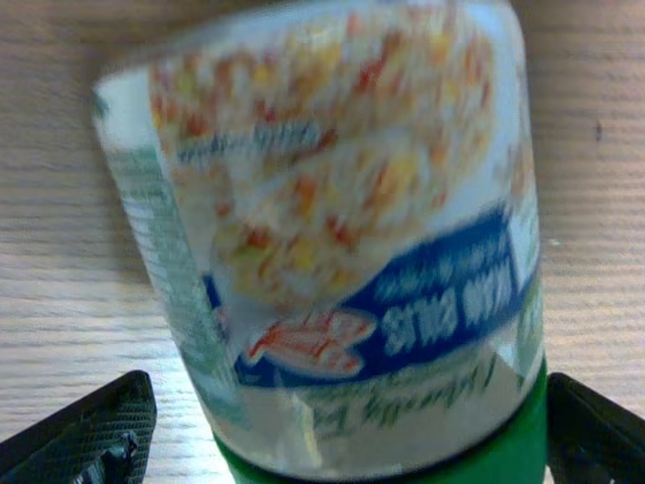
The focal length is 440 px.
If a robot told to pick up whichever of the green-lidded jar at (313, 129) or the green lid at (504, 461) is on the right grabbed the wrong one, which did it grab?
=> The green-lidded jar.
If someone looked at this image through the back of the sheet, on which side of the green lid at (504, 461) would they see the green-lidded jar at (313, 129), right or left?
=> Right.
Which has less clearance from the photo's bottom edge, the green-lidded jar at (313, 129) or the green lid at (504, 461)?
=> The green lid.
